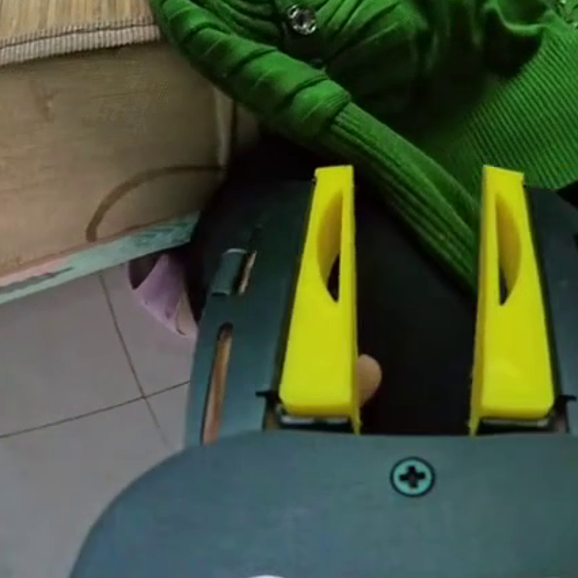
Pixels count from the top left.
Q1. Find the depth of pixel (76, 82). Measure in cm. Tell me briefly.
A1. The depth of pixel (76, 82) is 16.4 cm.

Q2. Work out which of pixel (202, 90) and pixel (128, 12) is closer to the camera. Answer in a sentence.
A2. From the camera's viewpoint, the closer of pixel (202, 90) and pixel (128, 12) is pixel (128, 12).

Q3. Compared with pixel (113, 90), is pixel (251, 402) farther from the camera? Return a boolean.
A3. false

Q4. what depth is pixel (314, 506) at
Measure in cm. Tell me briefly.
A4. The scene depth at pixel (314, 506) is 5.5 cm.

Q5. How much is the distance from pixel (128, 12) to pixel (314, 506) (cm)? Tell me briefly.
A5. As the crow flies, pixel (128, 12) to pixel (314, 506) is 20.5 cm.

